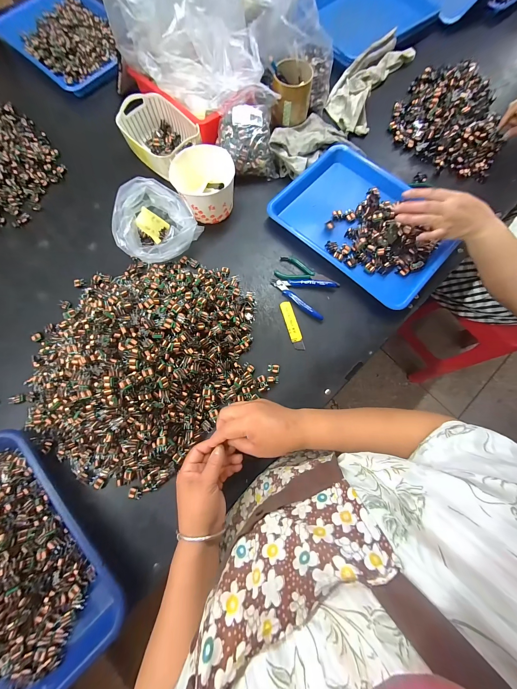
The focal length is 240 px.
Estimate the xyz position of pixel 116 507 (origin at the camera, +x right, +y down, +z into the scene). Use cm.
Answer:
(-22.2, 25.6, 37.5)

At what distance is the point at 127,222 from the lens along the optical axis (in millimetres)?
420

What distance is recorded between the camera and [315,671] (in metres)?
0.159

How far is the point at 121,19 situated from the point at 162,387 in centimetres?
64.8

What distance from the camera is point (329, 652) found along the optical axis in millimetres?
163

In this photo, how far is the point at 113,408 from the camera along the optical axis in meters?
0.333

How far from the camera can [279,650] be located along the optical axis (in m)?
0.178

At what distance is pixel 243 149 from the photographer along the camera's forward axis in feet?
1.581

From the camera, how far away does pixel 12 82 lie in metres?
0.637

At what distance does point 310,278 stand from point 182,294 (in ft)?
0.790

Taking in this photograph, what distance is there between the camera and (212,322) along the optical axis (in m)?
0.408

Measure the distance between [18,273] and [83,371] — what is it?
12.93 inches

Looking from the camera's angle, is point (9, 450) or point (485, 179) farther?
point (485, 179)

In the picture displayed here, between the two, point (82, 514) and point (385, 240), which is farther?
point (385, 240)

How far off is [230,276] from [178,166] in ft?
0.726

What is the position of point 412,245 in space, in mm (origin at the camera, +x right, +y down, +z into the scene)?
(292, -189, 455)

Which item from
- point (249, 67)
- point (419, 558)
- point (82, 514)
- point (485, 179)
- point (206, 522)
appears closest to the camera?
point (419, 558)

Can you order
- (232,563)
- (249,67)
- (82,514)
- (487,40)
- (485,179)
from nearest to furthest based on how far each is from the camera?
(232,563)
(82,514)
(249,67)
(485,179)
(487,40)

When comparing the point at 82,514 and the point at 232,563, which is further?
the point at 82,514

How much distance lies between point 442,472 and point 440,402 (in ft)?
3.630

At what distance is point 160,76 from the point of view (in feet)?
1.507

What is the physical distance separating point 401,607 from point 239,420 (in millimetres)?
212

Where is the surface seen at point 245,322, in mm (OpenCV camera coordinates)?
(-23, -42, 447)
